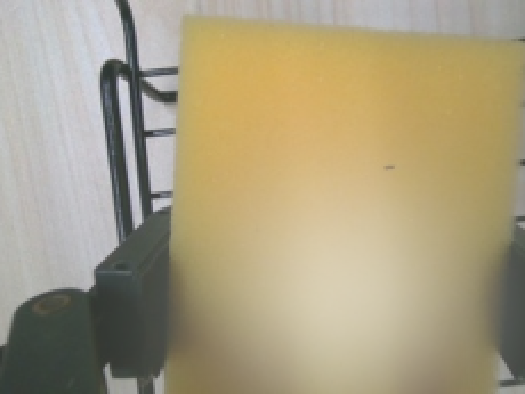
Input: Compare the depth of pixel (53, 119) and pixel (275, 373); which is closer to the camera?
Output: pixel (275, 373)
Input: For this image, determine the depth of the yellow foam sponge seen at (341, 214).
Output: 5.9 centimeters
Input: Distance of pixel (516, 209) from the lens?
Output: 13.9 centimeters
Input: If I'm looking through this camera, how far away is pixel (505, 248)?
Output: 6.4 centimeters
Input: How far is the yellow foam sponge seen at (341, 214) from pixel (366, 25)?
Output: 10.6 centimeters
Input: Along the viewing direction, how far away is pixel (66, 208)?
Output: 14.5 centimeters
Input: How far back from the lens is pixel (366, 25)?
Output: 13.5 centimeters
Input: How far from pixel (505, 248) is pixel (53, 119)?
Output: 15.4 centimeters
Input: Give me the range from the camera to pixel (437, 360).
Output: 6.2 centimeters
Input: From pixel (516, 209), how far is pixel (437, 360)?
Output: 10.9 centimeters
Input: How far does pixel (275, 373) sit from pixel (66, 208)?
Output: 11.7 centimeters
